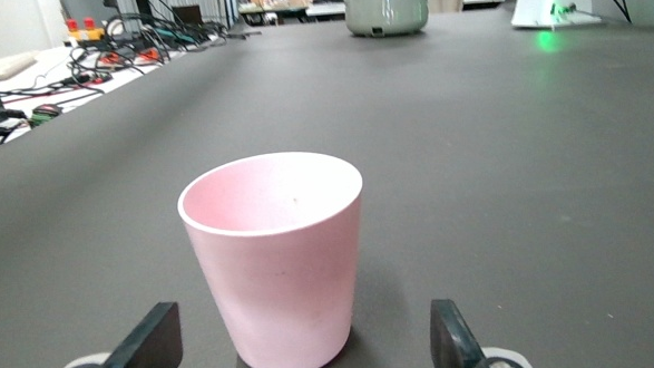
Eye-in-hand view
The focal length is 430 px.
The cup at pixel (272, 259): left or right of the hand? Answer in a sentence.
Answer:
Relative to the end effector, the cup at pixel (272, 259) falls on the left.
